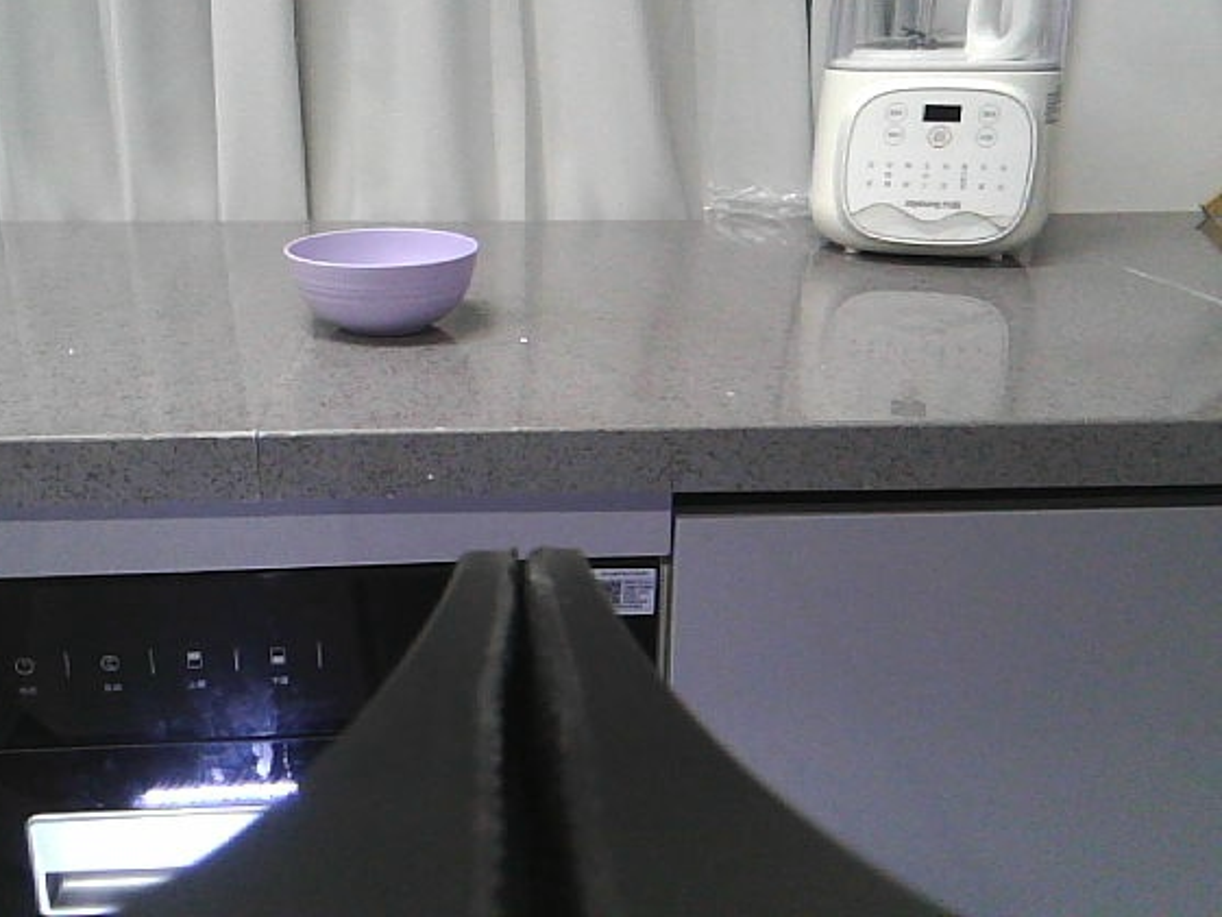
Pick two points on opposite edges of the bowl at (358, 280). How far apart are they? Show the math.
Real size: about 11.4 cm
Opposite edges: (297, 280), (469, 280)
Apparent size = 469 - 297 = 172 px
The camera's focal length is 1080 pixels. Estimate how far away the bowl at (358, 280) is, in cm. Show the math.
Depth = focal length * real size / apparent size = 1080 * 11.4 / 172 = 71.6 cm
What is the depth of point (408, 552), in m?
0.615
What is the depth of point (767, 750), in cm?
66.9
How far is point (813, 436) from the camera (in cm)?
58.8
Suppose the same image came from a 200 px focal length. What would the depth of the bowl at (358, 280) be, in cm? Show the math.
Depth = focal length * real size / apparent size = 200 * 11.4 / 172 = 13.3 cm
